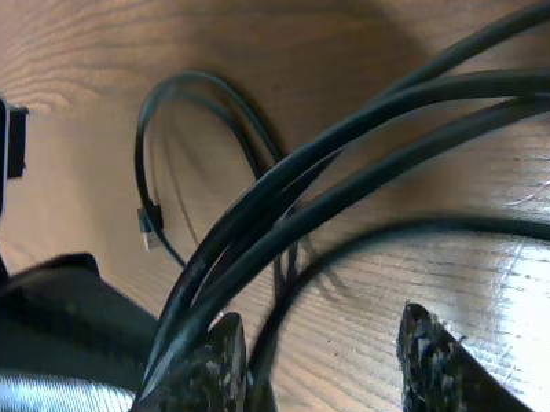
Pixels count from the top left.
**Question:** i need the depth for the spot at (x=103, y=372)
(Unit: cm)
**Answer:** 10.2 cm.

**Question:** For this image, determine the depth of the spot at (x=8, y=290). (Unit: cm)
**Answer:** 13.1 cm.

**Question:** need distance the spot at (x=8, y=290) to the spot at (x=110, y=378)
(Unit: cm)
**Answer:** 5.1 cm.

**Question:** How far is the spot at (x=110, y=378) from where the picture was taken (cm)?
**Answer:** 10.1 cm.

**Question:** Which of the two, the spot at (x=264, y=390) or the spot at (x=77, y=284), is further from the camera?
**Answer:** The spot at (x=77, y=284).

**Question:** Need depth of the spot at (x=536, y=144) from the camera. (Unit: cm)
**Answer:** 12.3 cm.

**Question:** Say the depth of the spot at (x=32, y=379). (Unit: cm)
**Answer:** 9.8 cm.

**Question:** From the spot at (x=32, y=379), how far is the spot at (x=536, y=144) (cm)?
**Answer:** 14.0 cm.

